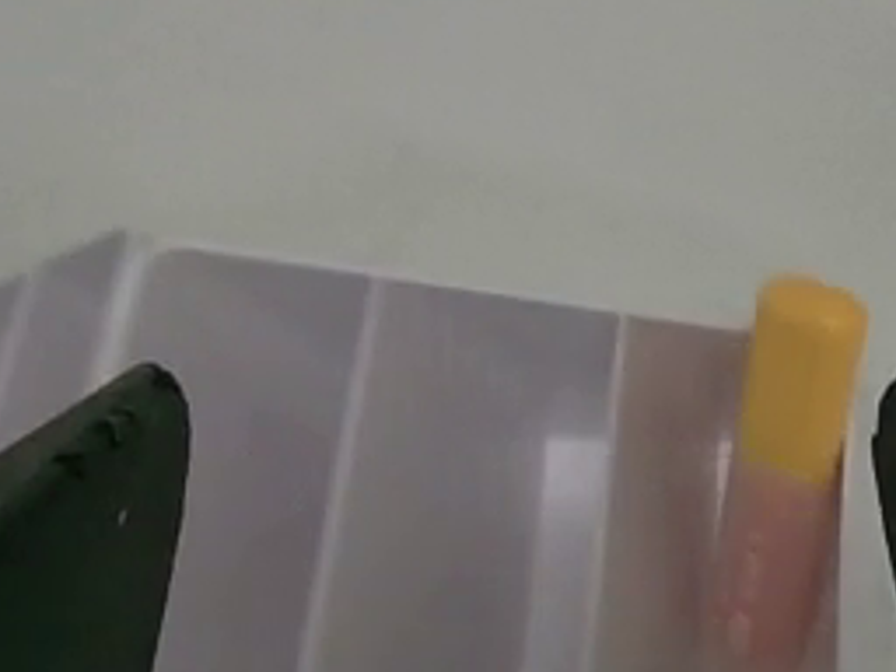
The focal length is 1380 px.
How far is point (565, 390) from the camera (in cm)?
31.2
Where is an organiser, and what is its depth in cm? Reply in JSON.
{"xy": [449, 509], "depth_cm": 29.4}
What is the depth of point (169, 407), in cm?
14.0
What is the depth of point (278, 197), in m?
0.471
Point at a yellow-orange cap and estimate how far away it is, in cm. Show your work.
Pixel: (799, 376)
Edges: (748, 367), (850, 388)
Apparent span = √((850 - 748)² + (388 - 367)²) = 104 px
Physical span ≈ 2.1 cm
Depth = focal length × physical span / apparent span = 1380 × 2.1 / 104 = 27.9 cm
